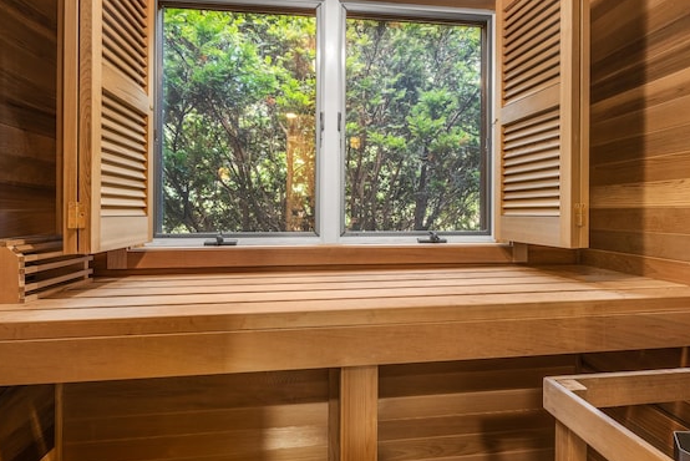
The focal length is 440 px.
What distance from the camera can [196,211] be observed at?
1916 mm

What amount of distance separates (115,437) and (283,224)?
1.05 meters

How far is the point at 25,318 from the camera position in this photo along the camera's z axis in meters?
1.04

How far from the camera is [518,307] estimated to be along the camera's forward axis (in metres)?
1.23

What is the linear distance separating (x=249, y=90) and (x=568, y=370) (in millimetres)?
1881

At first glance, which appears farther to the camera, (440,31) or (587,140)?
(440,31)

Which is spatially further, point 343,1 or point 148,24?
point 343,1

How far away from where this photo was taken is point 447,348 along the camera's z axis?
1.19 metres

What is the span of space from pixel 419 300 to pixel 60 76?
1182mm

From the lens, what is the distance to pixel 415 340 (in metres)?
1.18

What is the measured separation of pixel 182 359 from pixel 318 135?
1.15 metres

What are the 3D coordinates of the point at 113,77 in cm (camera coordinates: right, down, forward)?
(-70, -46, 133)

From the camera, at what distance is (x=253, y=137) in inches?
76.6

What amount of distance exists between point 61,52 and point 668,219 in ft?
6.55

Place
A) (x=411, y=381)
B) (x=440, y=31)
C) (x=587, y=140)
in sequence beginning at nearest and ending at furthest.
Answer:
(x=587, y=140) → (x=411, y=381) → (x=440, y=31)

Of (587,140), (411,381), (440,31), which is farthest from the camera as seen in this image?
(440,31)

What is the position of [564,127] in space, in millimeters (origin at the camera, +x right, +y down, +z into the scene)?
(735, -343, 1460)

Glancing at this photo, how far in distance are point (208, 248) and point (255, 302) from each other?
61 cm

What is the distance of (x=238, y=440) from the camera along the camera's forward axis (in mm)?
1680

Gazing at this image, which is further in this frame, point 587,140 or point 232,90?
point 232,90

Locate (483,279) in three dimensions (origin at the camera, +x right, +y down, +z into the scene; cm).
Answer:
(51, 18, 160)

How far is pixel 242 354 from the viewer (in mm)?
1102

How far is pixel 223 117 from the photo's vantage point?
1.93 meters
